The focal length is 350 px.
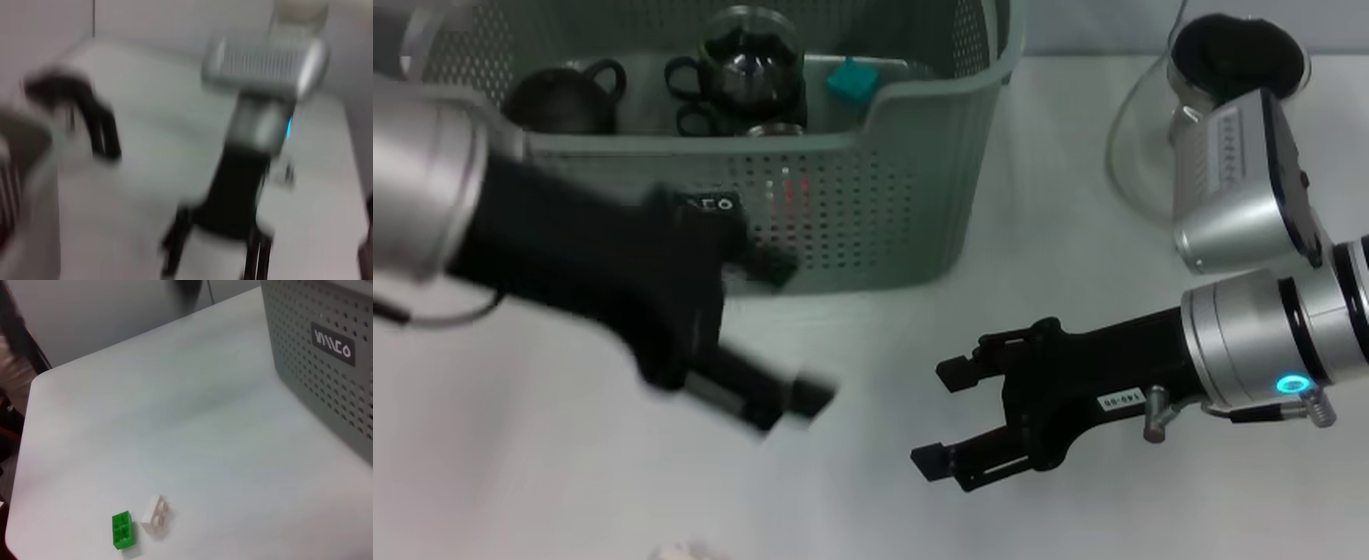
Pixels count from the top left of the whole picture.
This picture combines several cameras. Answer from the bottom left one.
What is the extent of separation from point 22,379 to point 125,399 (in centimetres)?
94.5

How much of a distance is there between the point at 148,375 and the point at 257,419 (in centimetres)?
22.1

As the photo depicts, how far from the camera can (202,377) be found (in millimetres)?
504

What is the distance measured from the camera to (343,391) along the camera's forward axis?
0.295 m

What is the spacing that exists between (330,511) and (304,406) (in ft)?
0.460

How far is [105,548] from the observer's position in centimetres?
32.3

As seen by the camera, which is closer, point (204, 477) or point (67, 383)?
point (204, 477)

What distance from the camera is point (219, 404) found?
0.443m

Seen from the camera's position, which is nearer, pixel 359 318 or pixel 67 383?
pixel 359 318

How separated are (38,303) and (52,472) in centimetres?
43.8

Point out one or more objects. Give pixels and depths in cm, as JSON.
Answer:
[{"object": "plain pale grey wall", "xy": [99, 309], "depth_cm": 74.5}]

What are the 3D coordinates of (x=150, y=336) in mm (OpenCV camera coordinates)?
(-74, -160, 670)

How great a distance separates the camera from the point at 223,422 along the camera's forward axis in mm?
413

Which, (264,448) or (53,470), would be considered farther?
(53,470)

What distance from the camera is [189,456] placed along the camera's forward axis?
0.385 m

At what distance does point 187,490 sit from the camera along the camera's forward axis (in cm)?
34.8

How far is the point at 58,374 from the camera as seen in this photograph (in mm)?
654

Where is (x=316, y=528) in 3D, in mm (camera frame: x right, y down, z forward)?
(99, 84, 281)
